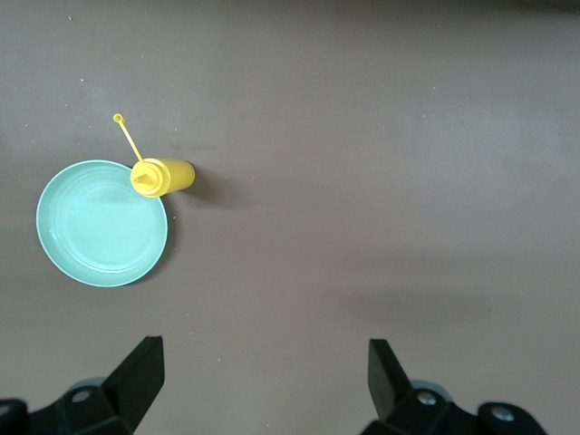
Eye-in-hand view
viewer distance to pixel (180, 202)	56 cm
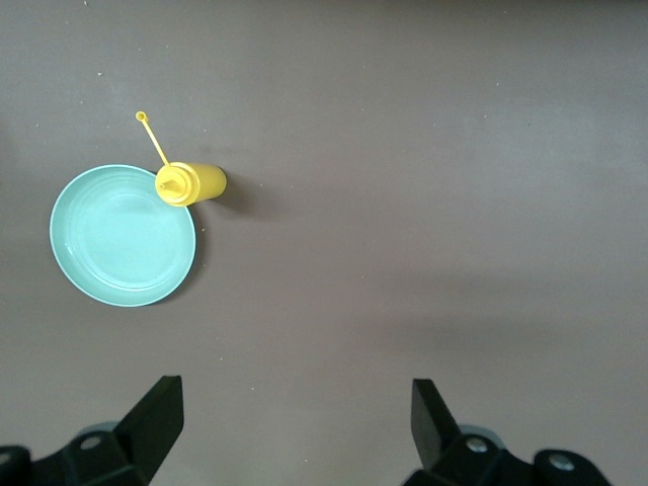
viewer distance to pixel (217, 321)	59 cm
